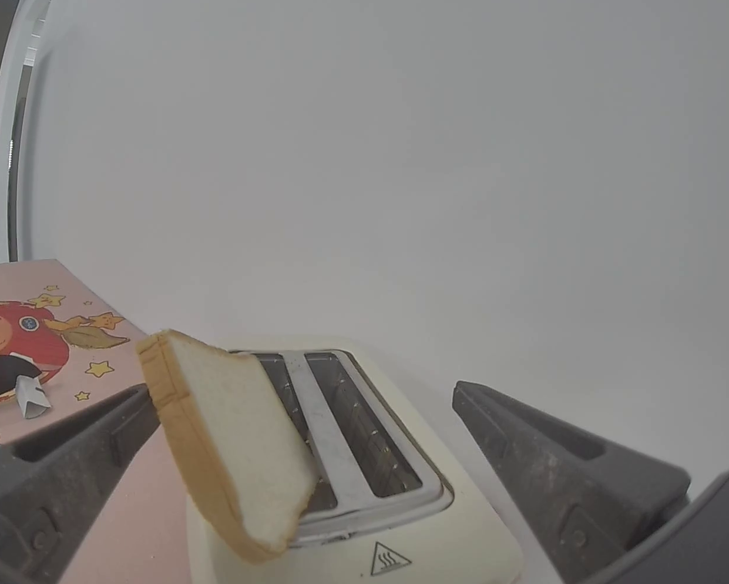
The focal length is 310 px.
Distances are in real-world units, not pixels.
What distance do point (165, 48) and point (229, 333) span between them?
489 millimetres

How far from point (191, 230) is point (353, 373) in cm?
31.2

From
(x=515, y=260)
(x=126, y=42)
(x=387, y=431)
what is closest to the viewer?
(x=387, y=431)

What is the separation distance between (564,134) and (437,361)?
0.23m

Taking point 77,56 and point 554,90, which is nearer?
point 554,90

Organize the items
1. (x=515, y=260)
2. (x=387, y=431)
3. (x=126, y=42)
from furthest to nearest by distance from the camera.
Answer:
(x=126, y=42)
(x=515, y=260)
(x=387, y=431)

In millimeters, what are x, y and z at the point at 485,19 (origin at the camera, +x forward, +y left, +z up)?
(205, -125, 241)

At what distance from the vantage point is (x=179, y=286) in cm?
40.8

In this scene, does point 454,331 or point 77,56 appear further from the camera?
point 77,56

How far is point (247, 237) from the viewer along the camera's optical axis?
1.121ft

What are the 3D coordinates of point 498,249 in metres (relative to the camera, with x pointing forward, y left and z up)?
(0.257, -0.117, 0.034)

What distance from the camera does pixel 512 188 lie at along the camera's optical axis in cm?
24.1

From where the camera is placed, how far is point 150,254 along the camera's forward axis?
0.42 meters

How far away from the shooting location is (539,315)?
25.7cm

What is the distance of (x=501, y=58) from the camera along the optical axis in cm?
21.2

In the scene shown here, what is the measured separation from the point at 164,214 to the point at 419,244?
1.256 ft

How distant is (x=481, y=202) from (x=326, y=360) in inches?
7.29

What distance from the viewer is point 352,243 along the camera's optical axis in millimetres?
298

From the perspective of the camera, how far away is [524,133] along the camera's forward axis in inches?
8.88

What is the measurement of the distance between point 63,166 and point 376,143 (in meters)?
0.92

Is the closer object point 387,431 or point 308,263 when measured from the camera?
point 387,431

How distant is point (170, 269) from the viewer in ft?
1.34

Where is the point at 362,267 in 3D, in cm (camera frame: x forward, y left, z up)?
(30.0, 0.2, 2.4)
